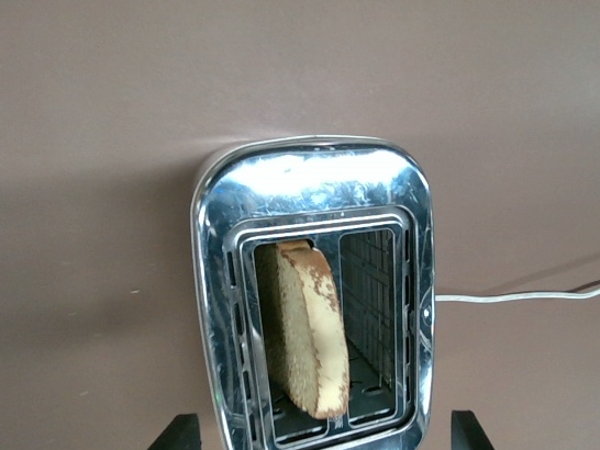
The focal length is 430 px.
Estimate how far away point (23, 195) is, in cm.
34.4
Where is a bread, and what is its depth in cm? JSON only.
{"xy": [303, 329], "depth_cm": 23.7}
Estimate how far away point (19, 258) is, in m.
0.354
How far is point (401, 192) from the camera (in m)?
0.263
